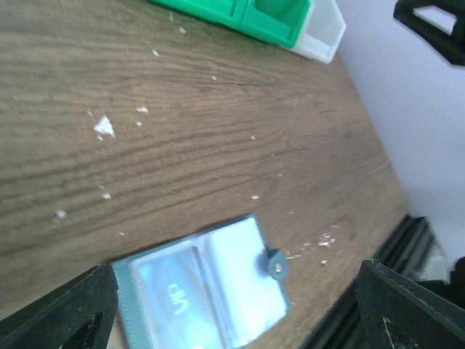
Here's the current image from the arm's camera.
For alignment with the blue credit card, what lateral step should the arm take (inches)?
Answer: 1.9 inches left.
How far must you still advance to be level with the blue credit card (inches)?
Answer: 3.4 inches.
